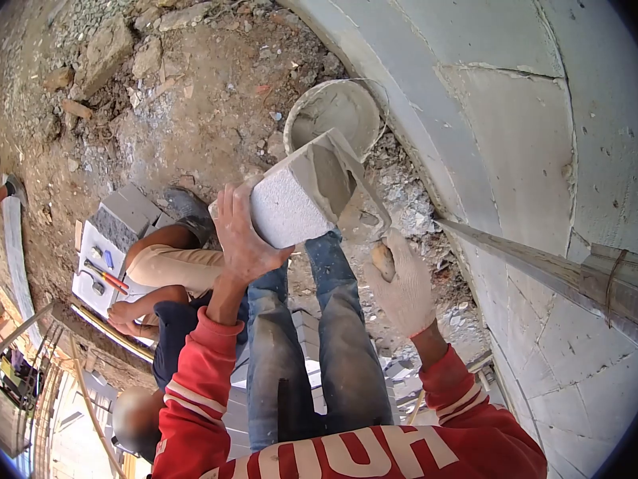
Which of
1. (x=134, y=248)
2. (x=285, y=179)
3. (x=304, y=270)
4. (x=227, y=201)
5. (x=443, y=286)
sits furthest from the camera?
(x=443, y=286)

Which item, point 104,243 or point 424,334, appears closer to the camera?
point 424,334

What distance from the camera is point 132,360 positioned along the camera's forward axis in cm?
159.7

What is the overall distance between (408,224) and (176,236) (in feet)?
3.015

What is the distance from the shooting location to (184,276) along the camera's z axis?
0.593 metres

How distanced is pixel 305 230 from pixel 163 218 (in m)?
0.850

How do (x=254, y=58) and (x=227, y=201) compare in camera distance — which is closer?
(x=227, y=201)

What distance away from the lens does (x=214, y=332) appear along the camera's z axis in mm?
314

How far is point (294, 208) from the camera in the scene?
304 millimetres

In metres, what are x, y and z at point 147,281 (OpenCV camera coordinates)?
(-0.430, 0.110, 0.499)

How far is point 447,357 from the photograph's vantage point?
0.312 m

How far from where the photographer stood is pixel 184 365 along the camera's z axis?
293 mm

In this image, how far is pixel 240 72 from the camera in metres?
0.632

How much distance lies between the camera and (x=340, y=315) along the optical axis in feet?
1.911

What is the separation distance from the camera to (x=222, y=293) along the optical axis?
0.337m

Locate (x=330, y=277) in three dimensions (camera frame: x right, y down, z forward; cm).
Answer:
(3.2, 10.7, 69.1)

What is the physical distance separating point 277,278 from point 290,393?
34.6 cm

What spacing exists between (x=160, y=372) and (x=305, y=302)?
90.4cm

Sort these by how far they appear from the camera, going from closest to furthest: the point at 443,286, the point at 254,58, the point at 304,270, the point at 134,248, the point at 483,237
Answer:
the point at 483,237
the point at 134,248
the point at 254,58
the point at 304,270
the point at 443,286

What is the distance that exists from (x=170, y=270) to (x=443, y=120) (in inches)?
28.26

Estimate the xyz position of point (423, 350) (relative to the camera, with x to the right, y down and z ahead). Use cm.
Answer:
(16.2, 17.2, 32.6)

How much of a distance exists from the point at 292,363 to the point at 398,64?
2.244 ft

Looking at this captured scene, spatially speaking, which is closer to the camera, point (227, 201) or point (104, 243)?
point (227, 201)
